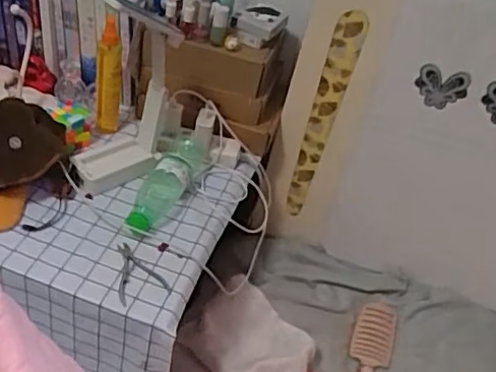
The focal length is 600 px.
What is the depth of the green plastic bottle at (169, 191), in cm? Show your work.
Opposite edges: (197, 142), (131, 231)
True size ≈ 18.4 cm
Size in the image = √((197 − 131)² + (231 − 142)²) = 111 px
Distance from the camera = focal length × true size ÷ size in the image = 600 × 18.4 ÷ 111 = 99.5 cm
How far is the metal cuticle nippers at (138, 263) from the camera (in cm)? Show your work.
Opposite edges: (126, 242), (126, 306)
True size ≈ 9.2 cm
Size in the image = 306 − 242 = 64 px
Distance from the camera = focal length × true size ÷ size in the image = 600 × 9.2 ÷ 64 = 86.2 cm
